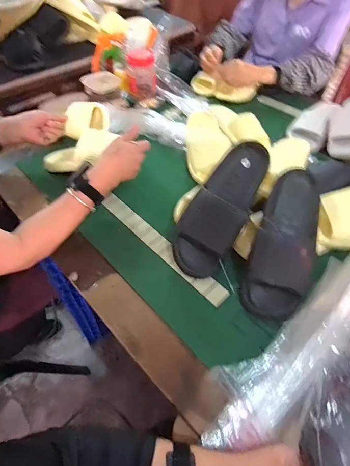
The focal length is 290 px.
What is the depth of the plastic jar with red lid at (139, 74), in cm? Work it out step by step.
Opposite edges: (138, 48), (142, 100)
True span: about 17.0 cm
Apparent span = sqrt((142 - 138)^2 + (100 - 48)^2) = 52 px
Distance from the camera = focal length * true span / apparent span = 290 * 17.0 / 52 = 94.8 cm
